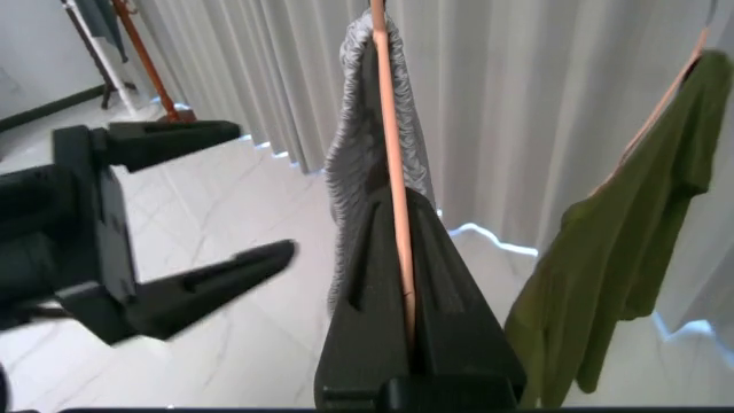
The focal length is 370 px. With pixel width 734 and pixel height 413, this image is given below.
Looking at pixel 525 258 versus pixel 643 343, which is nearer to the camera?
pixel 643 343

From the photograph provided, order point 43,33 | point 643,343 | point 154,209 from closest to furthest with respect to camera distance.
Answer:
1. point 643,343
2. point 154,209
3. point 43,33

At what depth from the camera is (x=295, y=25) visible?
153.9 centimetres

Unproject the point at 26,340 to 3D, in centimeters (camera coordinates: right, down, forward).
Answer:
(-133.1, 52.4, 142.8)

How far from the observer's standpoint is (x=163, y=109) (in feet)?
9.985

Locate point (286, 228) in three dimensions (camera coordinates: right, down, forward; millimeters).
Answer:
(-380, 105, 1775)

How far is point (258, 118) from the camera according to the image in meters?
2.229

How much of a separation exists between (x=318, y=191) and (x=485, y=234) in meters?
0.882

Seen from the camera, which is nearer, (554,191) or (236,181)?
(554,191)

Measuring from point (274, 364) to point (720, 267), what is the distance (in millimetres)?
1377

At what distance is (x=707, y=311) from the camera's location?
3.641ft

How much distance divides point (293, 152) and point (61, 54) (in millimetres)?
2889

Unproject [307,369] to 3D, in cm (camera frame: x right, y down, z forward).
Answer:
(-19.2, 54.4, 122.9)

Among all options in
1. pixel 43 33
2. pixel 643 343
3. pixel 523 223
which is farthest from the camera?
pixel 43 33

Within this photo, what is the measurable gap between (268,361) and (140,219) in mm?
1192

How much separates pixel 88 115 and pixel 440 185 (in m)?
3.273

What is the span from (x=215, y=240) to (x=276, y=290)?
19.02 inches

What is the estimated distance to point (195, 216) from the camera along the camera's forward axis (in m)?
1.917

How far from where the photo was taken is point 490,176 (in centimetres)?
141.1

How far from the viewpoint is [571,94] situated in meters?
1.024

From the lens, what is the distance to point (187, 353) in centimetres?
131.9

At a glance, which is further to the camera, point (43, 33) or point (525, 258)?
point (43, 33)

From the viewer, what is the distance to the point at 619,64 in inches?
35.34
